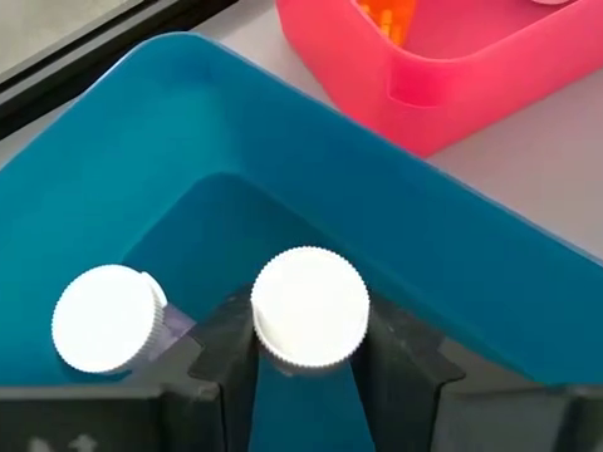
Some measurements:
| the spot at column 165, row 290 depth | 6.3in |
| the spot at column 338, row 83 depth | 6.9in |
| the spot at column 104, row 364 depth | 3.5in |
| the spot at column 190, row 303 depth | 6.2in |
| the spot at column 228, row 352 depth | 2.6in |
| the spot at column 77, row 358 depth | 3.5in |
